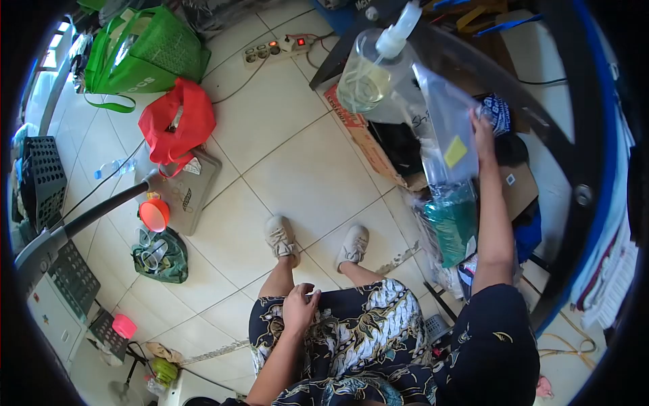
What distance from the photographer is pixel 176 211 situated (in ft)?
2.162

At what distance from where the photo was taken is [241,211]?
0.760 m

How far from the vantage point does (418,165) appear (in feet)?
2.019

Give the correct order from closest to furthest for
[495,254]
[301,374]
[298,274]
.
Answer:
[495,254] → [301,374] → [298,274]

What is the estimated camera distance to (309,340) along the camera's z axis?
0.400 metres

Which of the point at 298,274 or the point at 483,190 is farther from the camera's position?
the point at 298,274

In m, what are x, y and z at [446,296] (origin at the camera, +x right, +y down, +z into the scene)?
(0.657, 0.559, 0.899)

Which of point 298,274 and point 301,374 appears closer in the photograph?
point 301,374

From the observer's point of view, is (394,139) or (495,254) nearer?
(495,254)

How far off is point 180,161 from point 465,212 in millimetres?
949

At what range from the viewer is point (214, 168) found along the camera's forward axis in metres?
0.655

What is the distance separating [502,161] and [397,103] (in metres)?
0.498

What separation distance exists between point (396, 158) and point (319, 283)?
2.220ft

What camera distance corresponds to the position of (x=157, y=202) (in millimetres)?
559

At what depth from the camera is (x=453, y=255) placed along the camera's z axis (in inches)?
24.99

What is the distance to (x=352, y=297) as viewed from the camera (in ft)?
1.594

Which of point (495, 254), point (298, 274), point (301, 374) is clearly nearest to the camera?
point (495, 254)

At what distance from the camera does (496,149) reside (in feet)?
1.967

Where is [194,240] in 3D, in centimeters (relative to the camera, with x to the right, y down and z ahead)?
(-57.8, 20.1, 76.2)

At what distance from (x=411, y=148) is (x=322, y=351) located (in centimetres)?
61.0

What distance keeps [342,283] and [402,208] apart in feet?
1.462

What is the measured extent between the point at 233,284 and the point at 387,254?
0.764 m

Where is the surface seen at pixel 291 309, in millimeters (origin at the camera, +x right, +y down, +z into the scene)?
(-77, 251, 400)
